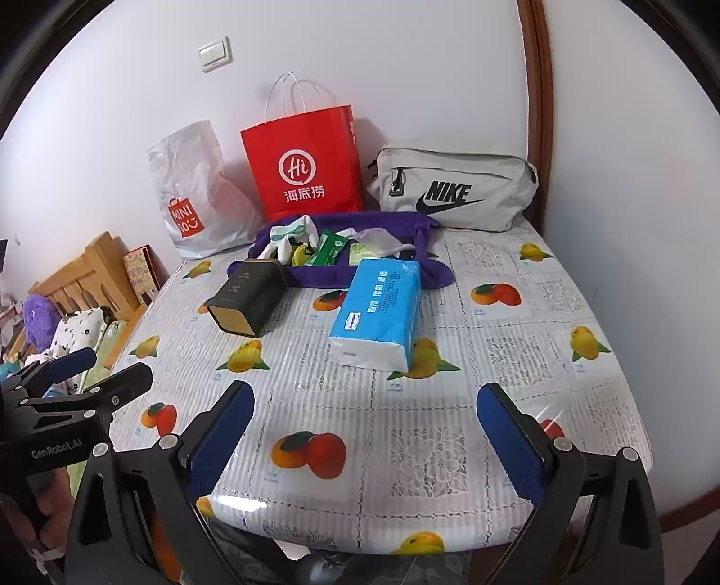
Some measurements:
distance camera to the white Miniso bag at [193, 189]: 47.5 cm.
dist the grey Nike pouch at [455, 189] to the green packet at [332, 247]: 27.7 cm.
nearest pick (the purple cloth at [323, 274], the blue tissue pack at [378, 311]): The blue tissue pack.
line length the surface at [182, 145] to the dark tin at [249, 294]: 38.2 cm.
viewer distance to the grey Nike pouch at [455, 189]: 51.0 cm.
